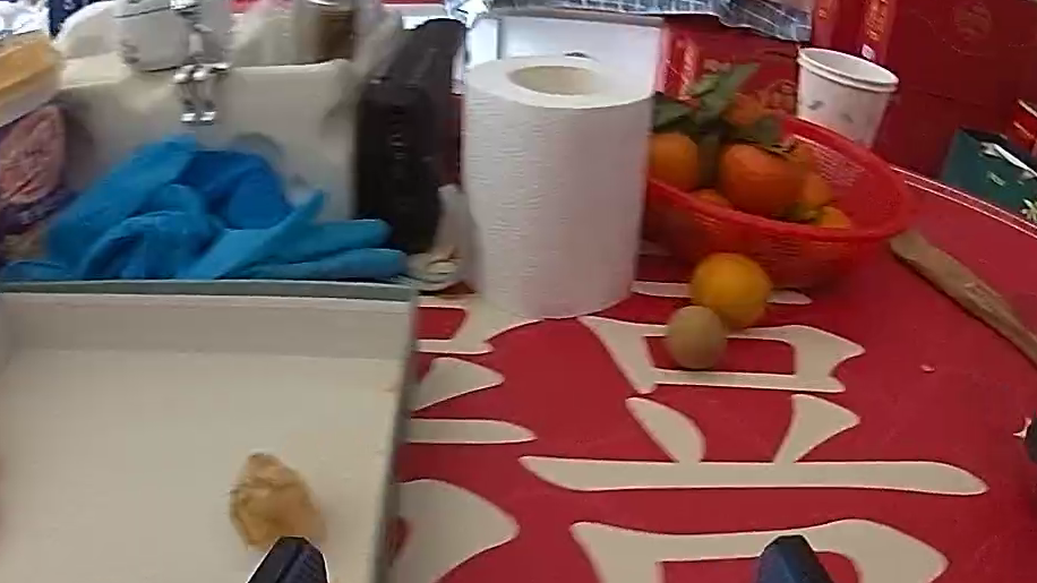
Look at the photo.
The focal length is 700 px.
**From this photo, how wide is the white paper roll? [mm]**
75 mm.

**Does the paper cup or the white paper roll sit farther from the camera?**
The paper cup.

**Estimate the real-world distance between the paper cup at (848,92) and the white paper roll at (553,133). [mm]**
269 mm.

